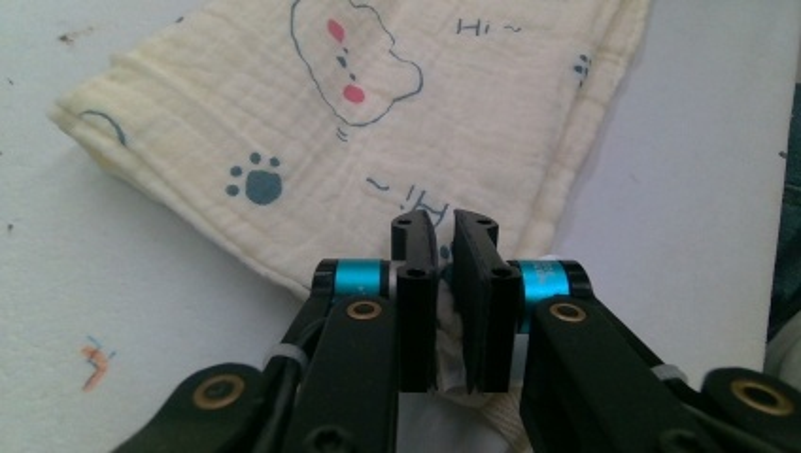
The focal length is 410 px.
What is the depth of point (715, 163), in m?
0.15
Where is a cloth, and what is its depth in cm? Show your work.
Pixel: (359, 114)
Edge pixels: (84, 149), (590, 149)
Span in pixels = 590 - 84 = 506 px
Actual span ~ 15.3 cm
Distance = focal length * actual span / span in pixels = 410 * 15.3 / 506 = 12.4 cm
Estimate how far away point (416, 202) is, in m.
0.11
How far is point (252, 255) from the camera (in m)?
0.10
